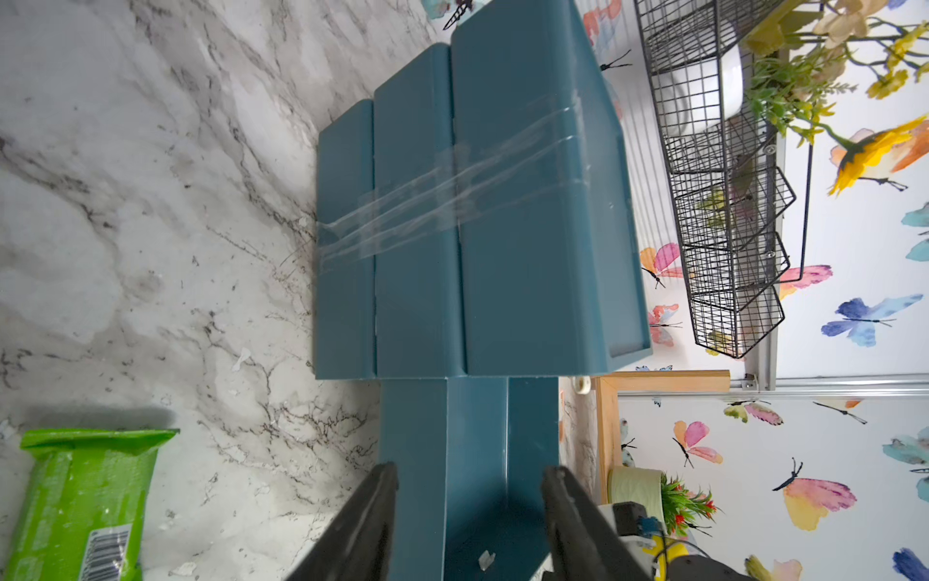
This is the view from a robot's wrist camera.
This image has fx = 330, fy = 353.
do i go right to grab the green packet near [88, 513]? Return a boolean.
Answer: False
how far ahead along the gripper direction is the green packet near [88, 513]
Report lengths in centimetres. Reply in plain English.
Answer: The gripper's remaining advance to be level with the green packet near [88, 513] is 3.0 cm.
